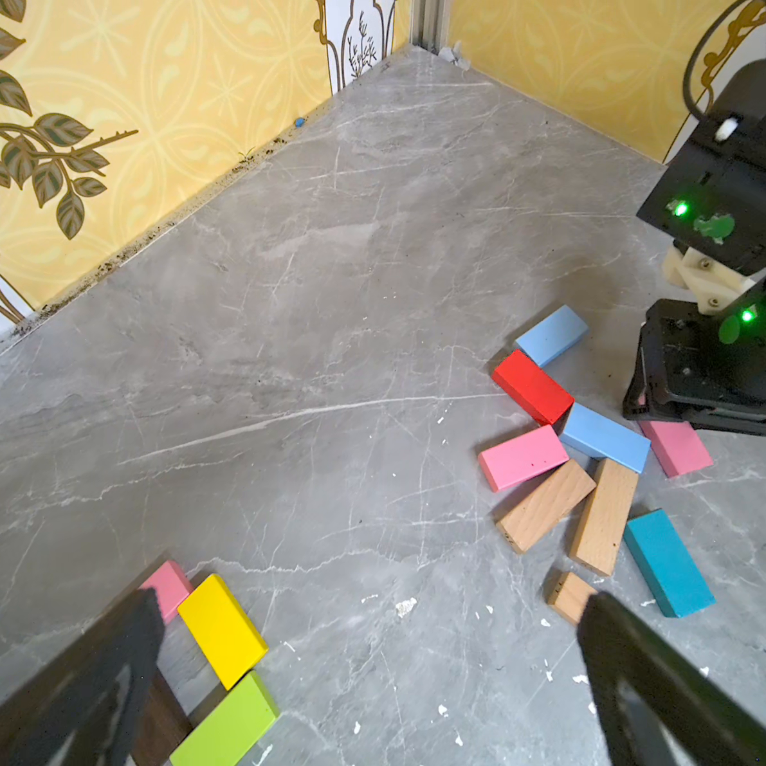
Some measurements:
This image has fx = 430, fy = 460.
sideways offset of the yellow block @ (219, 628) from fingertips: 9.4 centimeters to the left
sideways offset of the green block @ (229, 725) from fingertips: 8.1 centimeters to the left
sideways offset of the blue block @ (604, 438) from fingertips: 18.4 centimeters to the right
the green block @ (229, 725) forward separation from fingertips along the gripper's axis: 8.1 centimeters
Up/down (gripper camera) from the tool axis to the green block @ (229, 725): down
vertical aim offset for the yellow block @ (219, 628), gripper frame: 18.4 centimeters down
